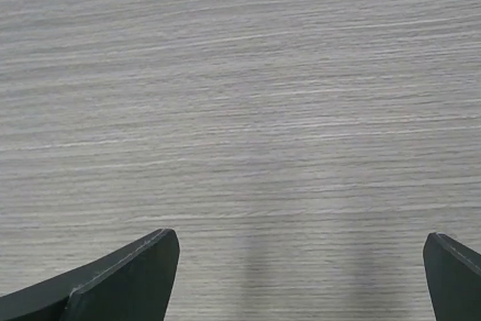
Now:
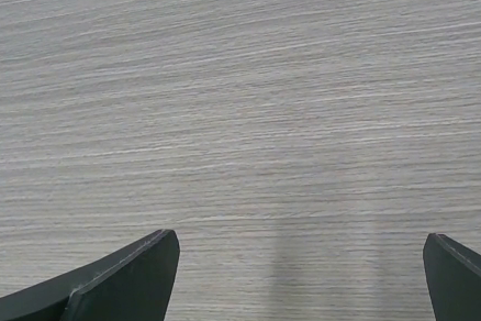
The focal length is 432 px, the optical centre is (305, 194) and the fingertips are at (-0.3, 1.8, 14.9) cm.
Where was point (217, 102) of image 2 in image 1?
[167, 93]
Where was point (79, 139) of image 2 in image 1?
[12, 130]
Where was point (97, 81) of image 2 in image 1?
[31, 67]
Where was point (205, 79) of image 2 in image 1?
[155, 69]
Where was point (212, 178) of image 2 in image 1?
[162, 175]
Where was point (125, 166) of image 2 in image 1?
[66, 161]
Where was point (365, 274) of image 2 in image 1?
[324, 274]
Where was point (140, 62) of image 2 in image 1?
[80, 47]
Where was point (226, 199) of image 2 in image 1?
[178, 197]
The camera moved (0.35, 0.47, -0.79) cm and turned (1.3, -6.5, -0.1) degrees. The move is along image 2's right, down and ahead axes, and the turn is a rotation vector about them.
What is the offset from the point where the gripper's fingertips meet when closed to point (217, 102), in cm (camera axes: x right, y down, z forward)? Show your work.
Same point in image 1: (167, 93)
Lens distortion: small
Without the rotation = (167, 93) rotated by (-1.3, 6.5, 0.1) degrees = (220, 106)
Disparity in y = 106 - 102 = 4 px, too small to triangulate
Depth ~ 29.6 cm
Right of the camera = (x - centre x) * depth / focal length = (217 - 305) * 29.6 / 432 = -6.0 cm
Down from the camera = (y - centre y) * depth / focal length = (102 - 194) * 29.6 / 432 = -6.3 cm
Offset = (right, down, depth) - fingertips = (-6.0, -6.3, 29.6) - (-0.3, 1.8, 14.9) = (-5.7, -8.1, 14.7) cm
Between the fingers? no
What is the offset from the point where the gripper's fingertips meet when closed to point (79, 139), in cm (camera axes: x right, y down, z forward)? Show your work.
Same point in image 1: (12, 130)
Lens distortion: small
Without the rotation = (12, 130) rotated by (-1.3, 6.5, 0.1) degrees = (80, 143)
Disparity in y = 143 - 139 = 4 px, too small to triangulate
Depth ~ 31.9 cm
Right of the camera ~ -16.9 cm
Down from the camera ~ -4.1 cm
Offset = (right, down, depth) - fingertips = (-16.9, -4.1, 31.9) - (-0.3, 1.8, 14.9) = (-16.6, -5.9, 17.0) cm
Between the fingers? no
